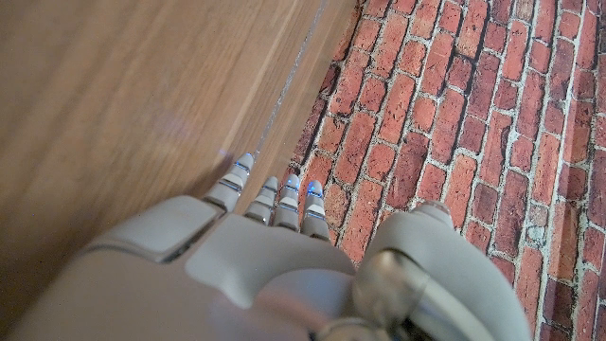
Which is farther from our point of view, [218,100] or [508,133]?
[508,133]

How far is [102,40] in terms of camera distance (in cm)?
6.9

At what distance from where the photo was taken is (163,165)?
117 millimetres

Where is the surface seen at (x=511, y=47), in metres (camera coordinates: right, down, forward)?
(0.571, -0.334, 0.589)

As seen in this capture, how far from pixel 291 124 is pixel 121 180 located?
0.305 m

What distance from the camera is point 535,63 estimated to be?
23.05 inches

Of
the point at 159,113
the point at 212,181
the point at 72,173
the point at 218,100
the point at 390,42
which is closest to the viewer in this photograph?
the point at 72,173

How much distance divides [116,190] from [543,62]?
944mm

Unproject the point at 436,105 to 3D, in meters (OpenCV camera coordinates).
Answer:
(0.337, -0.172, 0.547)

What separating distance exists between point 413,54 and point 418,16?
11.1 centimetres

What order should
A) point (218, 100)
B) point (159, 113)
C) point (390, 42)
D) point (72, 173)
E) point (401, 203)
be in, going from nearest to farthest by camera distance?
1. point (72, 173)
2. point (159, 113)
3. point (218, 100)
4. point (401, 203)
5. point (390, 42)

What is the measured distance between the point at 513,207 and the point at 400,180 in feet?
0.928

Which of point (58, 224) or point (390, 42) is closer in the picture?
point (58, 224)

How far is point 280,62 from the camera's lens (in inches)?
8.83

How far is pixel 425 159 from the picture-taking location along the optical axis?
0.521 meters

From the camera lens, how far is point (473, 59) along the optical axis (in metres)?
0.574

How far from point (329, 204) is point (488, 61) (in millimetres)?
567

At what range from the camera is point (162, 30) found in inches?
3.46

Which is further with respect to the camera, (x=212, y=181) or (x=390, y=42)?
(x=390, y=42)

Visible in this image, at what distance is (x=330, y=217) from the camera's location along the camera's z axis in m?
0.500

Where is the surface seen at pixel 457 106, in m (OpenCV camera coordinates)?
(0.391, -0.170, 0.547)

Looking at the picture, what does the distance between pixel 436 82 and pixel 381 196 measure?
1.052 ft

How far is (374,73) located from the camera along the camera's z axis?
1.841 feet
